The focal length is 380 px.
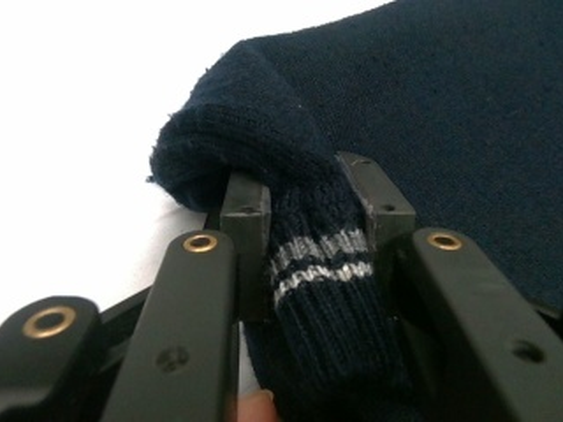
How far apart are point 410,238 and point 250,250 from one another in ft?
0.111

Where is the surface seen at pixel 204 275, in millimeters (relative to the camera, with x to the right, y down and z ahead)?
(-14, 12, 69)

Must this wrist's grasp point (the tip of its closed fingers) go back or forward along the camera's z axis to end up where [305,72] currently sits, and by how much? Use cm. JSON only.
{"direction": "forward", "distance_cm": 2.8}

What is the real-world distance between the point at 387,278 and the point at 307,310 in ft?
0.068

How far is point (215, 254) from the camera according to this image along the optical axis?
75mm

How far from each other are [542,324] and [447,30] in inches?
5.49

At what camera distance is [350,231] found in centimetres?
8.7

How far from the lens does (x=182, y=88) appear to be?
0.489 feet

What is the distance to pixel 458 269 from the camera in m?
0.069

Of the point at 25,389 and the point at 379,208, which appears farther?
the point at 379,208

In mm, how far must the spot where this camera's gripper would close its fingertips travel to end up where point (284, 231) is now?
22

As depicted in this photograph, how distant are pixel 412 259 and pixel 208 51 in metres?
0.126

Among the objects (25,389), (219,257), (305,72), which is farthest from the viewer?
(305,72)

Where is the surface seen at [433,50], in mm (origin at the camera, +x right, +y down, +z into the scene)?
(61, -65, 153)

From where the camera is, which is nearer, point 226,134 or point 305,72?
point 226,134

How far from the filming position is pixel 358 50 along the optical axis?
5.67 inches

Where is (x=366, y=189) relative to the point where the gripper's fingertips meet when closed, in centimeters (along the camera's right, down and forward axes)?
(1.6, -0.1, -1.4)

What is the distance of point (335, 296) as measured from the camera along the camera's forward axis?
3.14 inches

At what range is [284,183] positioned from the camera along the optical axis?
9.5cm

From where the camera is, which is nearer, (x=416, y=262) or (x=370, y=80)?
(x=416, y=262)

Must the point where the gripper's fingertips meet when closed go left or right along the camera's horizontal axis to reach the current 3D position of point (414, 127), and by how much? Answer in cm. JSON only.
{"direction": "right", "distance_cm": 4.4}

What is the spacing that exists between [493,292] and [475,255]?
0.44 inches

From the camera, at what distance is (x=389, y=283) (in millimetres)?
85

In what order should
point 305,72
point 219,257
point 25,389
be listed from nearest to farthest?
point 25,389
point 219,257
point 305,72

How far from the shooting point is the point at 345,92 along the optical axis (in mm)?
138

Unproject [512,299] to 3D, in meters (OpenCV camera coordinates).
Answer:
(0.038, 0.015, 0.062)
